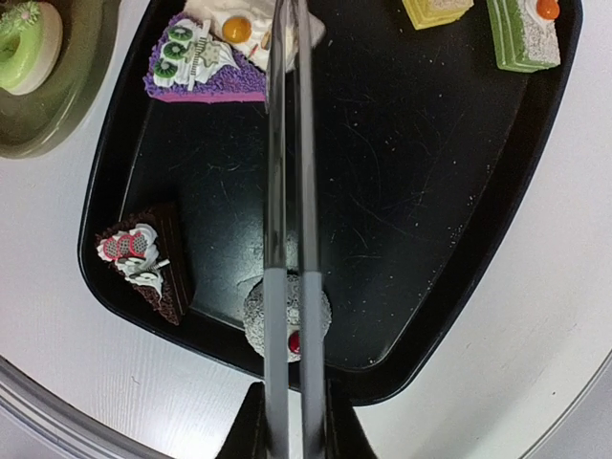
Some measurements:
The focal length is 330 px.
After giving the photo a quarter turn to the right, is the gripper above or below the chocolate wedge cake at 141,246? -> Below
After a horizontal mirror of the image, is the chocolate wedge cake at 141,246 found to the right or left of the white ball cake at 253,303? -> Right
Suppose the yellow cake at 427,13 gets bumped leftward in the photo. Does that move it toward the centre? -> Yes
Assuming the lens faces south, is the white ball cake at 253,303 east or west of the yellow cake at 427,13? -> East
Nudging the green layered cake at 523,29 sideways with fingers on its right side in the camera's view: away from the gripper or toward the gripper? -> Toward the gripper
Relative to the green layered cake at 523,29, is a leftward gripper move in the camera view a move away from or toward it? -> Away from
